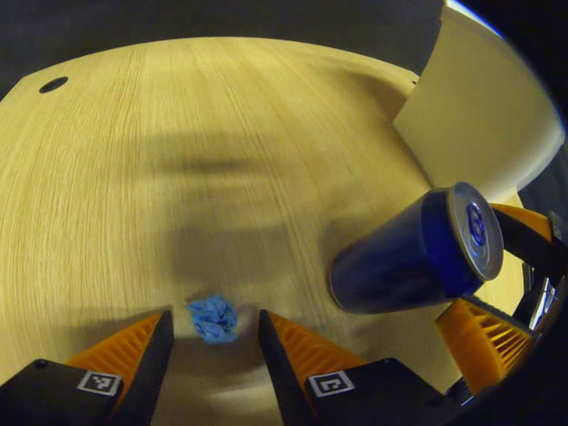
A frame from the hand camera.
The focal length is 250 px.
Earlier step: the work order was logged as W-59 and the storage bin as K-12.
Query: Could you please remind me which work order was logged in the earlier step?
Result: The work order logged was W-59.
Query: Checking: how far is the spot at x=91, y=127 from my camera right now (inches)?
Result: 7.0 inches.
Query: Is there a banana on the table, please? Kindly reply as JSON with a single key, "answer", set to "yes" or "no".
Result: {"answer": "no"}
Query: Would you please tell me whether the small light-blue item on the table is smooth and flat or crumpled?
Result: Crumpled up.
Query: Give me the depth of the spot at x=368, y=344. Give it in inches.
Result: 6.1 inches.
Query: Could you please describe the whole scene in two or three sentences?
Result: A light wood-grain table fills most of the view, with a small crumpled light-blue item lying between two black and orange gripper fingers. To the right is a dark blue drink can with a silver rim, next to more orange and black gripper parts. A curved white object stands behind the can.
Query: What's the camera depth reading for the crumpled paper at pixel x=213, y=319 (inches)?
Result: 4.9 inches.
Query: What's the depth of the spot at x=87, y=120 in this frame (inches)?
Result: 7.1 inches.
